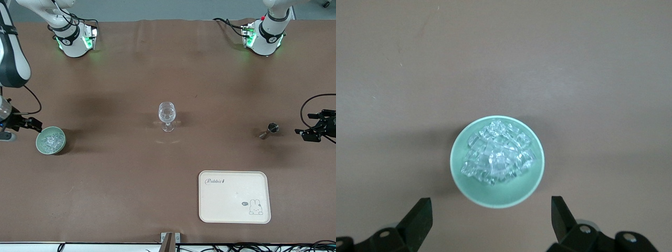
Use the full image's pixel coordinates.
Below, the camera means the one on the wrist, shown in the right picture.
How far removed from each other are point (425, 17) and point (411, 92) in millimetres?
120

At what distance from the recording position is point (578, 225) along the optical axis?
0.358 feet

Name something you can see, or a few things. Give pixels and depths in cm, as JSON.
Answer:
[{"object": "pale green bowl", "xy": [493, 197], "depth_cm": 30.5}]

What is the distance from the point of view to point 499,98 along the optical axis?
0.328 meters

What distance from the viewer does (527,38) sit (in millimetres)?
320

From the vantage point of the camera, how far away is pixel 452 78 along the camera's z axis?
12.79 inches

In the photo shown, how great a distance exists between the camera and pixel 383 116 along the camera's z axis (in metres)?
0.329

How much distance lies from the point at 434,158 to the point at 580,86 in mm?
266

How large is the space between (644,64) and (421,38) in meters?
0.361

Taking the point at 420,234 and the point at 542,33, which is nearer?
the point at 420,234

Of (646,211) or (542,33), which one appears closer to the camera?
(542,33)

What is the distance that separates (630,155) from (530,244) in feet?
0.742

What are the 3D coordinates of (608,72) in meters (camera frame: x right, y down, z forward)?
(0.166, -0.088, 0.325)

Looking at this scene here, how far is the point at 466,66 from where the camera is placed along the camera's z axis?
32.4 cm

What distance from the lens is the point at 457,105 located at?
32.9 cm

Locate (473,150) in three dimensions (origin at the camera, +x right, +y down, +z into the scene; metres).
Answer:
(-0.047, 0.034, 0.296)

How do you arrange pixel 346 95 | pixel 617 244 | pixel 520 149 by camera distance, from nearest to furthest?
1. pixel 617 244
2. pixel 520 149
3. pixel 346 95

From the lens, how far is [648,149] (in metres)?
0.335
